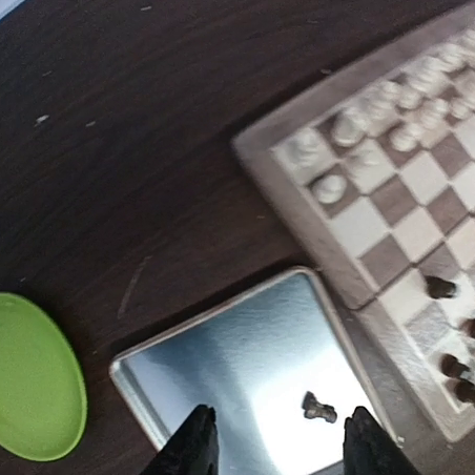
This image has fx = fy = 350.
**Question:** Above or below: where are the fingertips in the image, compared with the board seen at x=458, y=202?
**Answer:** below

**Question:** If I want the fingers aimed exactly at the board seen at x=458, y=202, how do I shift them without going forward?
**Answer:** right: 13.0cm / up: 1.4cm

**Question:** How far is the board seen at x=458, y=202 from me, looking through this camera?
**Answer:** 23.6cm

